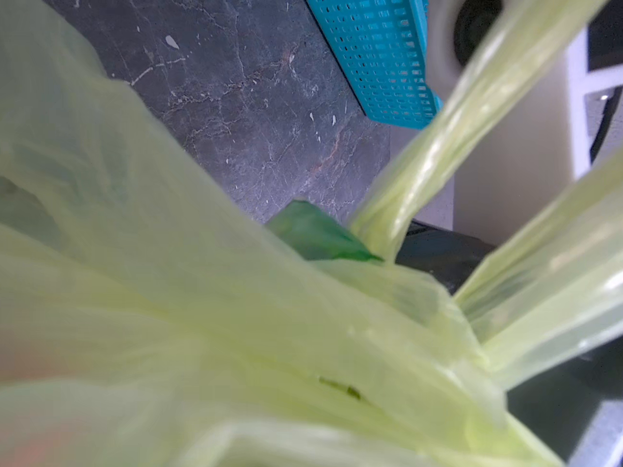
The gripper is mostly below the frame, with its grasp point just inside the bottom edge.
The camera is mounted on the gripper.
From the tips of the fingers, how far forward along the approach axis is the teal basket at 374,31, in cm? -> 29.3
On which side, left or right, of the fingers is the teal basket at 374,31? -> right
